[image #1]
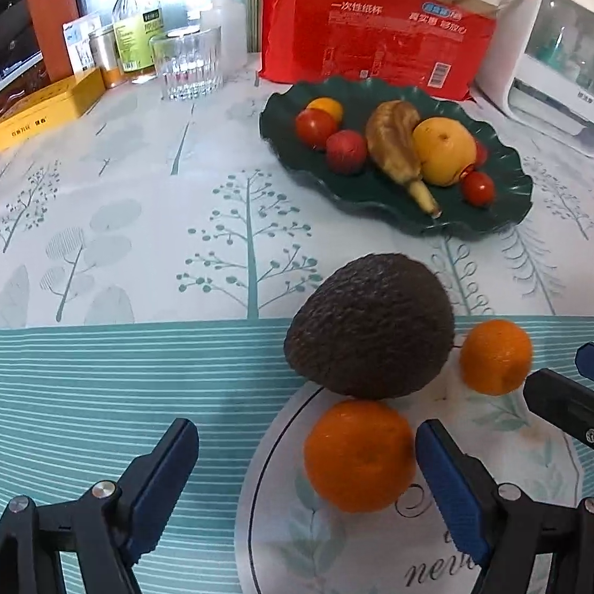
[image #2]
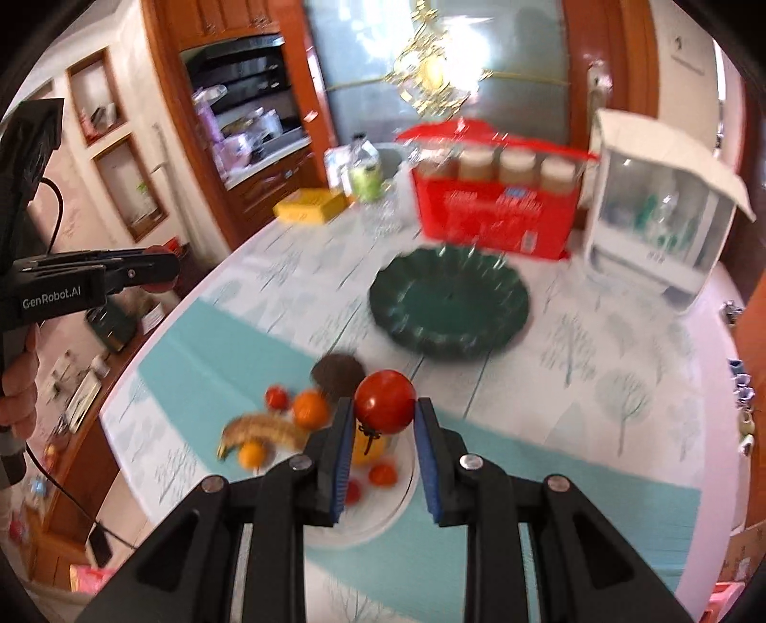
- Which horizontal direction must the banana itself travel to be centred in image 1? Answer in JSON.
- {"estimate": "left"}
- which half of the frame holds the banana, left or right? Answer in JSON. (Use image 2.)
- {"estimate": "left"}
